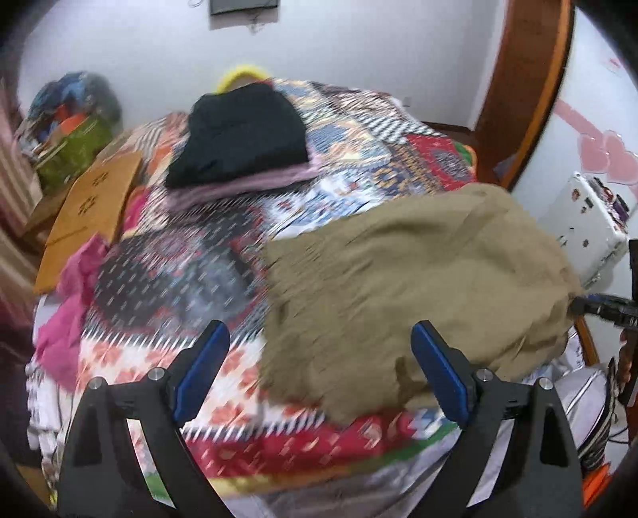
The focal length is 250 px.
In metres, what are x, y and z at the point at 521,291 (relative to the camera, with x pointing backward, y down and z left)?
(-0.152, 0.029, -0.168)

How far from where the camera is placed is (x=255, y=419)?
0.180 metres

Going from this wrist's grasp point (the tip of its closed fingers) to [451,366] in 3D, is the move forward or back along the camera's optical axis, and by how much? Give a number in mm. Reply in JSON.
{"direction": "back", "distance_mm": 58}

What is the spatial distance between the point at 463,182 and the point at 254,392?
554 mm

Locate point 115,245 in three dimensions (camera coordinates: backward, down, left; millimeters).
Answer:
(-278, -17, 314)

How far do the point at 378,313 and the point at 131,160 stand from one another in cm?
87.3

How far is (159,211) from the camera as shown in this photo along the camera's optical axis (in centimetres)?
39.9

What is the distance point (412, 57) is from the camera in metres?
1.297

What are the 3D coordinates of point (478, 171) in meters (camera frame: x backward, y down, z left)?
(-1.535, -0.671, -1.240)

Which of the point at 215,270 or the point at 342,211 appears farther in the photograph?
the point at 342,211

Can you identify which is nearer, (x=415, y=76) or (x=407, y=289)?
(x=407, y=289)

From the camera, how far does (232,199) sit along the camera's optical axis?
1.349ft

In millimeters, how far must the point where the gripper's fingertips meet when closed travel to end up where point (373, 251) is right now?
80

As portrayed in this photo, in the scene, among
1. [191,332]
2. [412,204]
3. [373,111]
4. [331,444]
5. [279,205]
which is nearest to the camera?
[331,444]

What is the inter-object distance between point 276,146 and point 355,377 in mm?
349

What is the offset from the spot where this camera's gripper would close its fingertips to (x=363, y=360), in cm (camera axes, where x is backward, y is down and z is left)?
(-2.2, 3.5, -3.0)

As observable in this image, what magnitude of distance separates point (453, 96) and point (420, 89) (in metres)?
0.408

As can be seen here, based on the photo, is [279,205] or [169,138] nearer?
[279,205]

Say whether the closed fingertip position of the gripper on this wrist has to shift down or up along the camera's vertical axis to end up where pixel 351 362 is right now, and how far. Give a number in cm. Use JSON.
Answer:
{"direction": "down", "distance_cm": 3.6}

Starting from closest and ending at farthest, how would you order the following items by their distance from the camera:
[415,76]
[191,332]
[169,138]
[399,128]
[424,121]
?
[191,332] < [399,128] < [169,138] < [415,76] < [424,121]

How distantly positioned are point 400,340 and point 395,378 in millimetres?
26

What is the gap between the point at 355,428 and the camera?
6.24 inches

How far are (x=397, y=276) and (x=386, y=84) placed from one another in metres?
1.928

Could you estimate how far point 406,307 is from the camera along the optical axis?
0.162 m

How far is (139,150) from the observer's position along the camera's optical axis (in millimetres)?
631

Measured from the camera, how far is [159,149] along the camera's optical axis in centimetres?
73.4

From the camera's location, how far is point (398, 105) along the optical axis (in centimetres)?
67.5
